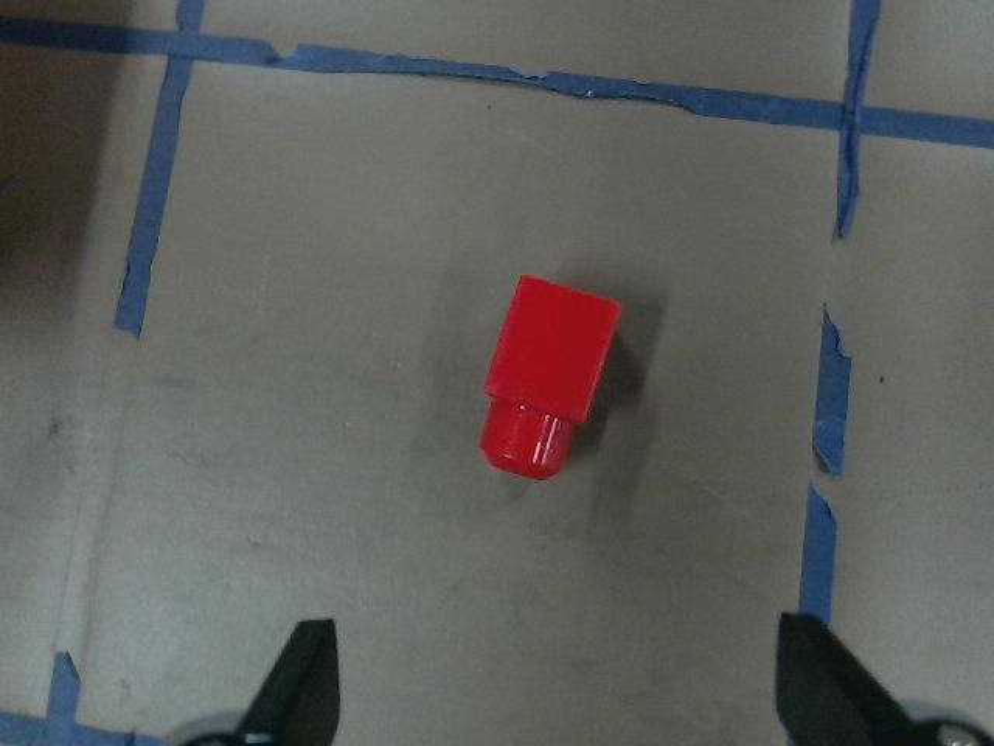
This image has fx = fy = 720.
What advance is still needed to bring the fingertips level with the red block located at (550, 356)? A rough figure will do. Roughly 5 cm
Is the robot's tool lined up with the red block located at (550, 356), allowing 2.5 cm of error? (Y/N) N
